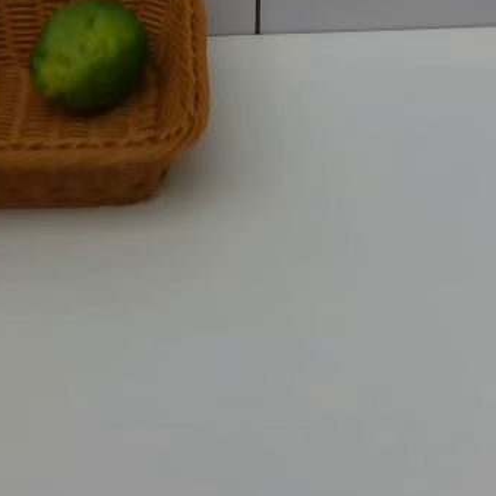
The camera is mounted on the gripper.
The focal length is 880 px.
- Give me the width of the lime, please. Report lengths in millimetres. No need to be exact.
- The lime: about 70 mm.
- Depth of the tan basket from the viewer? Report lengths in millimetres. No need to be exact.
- 491 mm.
